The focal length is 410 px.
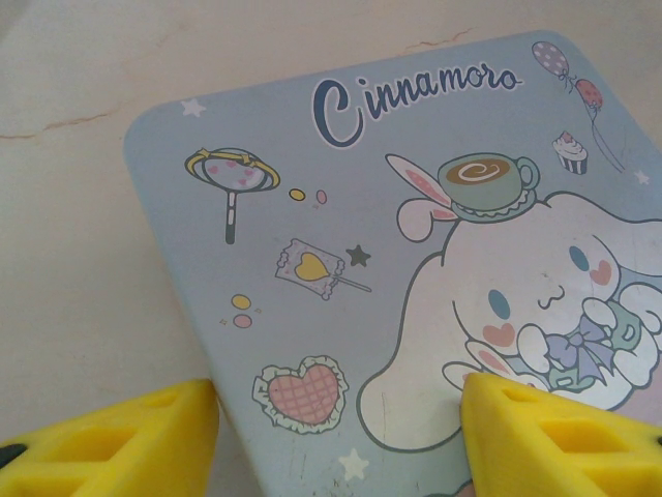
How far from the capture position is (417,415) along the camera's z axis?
0.088 meters

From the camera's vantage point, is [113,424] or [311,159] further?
[311,159]

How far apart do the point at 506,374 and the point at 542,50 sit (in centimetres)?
12.7

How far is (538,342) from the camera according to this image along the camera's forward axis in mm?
105

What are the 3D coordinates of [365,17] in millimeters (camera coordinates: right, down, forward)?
(21, -143, 250)

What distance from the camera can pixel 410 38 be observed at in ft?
0.830

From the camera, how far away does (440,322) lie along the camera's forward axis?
98 mm

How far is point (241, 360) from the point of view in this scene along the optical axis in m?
0.082

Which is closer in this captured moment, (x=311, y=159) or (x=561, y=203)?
(x=311, y=159)

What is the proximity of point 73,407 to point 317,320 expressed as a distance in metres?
0.102

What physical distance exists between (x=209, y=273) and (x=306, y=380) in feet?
0.100

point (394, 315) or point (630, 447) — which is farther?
point (394, 315)

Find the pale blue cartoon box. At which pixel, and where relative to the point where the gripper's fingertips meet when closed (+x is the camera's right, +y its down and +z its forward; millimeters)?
(363, 207), offset (7, -45, 11)

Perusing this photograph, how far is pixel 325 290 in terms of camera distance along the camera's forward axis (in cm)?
9.3

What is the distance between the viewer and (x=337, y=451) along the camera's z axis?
81 millimetres

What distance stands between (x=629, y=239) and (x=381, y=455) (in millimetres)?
107

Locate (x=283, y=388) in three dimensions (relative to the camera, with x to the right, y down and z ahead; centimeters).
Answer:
(-1.0, 2.9, 8.2)

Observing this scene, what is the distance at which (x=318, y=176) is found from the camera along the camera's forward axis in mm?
104
